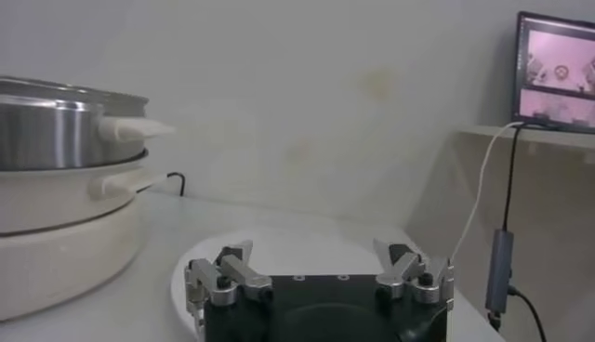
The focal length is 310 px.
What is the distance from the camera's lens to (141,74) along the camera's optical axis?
0.68m

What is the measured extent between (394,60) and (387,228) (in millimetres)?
382

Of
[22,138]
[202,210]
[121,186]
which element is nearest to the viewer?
[22,138]

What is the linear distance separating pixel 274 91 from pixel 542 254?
74.7cm

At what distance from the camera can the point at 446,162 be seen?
2.388ft

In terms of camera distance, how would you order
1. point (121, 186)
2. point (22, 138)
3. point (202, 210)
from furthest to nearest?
point (202, 210), point (121, 186), point (22, 138)

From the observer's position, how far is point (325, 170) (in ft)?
2.38

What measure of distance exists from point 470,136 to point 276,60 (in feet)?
1.58

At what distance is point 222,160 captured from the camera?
71.6 cm

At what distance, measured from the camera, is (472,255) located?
0.76 meters

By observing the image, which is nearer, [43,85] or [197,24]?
[43,85]

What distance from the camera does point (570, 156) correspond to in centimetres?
68.8

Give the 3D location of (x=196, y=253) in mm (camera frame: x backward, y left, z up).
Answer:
(-427, 144, -107)

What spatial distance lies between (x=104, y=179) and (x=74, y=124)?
0.193ft

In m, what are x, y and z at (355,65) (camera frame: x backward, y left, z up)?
(-0.682, -0.124, 0.248)

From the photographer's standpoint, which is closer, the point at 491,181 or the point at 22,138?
the point at 22,138

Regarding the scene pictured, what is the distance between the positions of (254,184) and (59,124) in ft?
1.55

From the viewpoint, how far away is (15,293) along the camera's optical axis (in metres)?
0.27

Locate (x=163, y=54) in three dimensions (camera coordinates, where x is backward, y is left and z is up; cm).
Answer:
(-67.2, 30.2, 27.0)

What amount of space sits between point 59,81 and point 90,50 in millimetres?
99

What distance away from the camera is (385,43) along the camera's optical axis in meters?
0.67

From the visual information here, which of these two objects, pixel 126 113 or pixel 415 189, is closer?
pixel 126 113

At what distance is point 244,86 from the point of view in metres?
0.69
